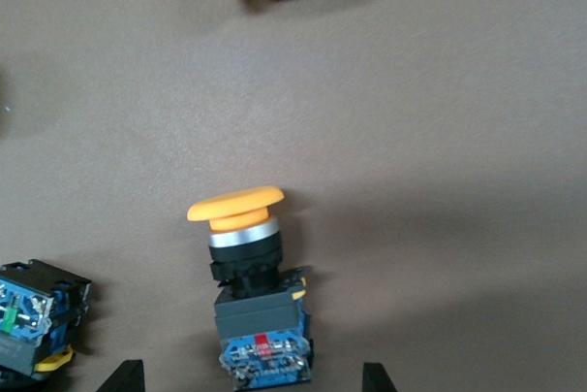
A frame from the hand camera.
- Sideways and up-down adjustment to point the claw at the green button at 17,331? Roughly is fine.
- left: 4 in, up: 1 in
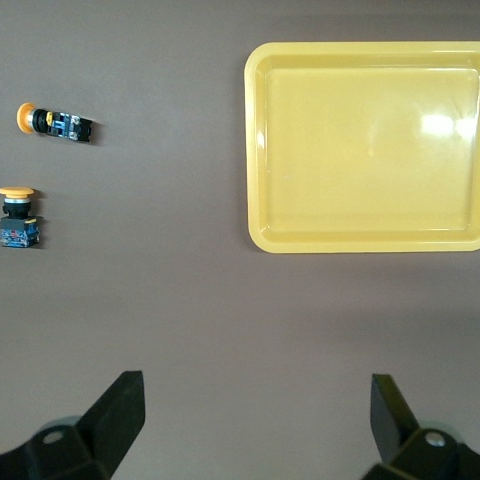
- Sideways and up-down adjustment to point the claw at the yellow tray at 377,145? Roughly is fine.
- right: 5 in, up: 6 in
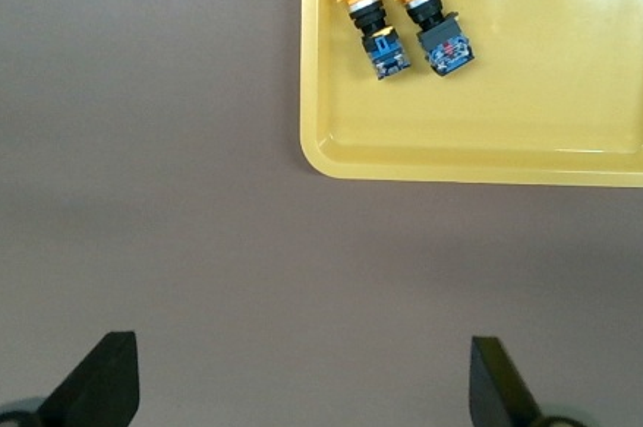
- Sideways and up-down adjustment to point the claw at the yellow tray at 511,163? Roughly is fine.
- right: 6 in, up: 0 in
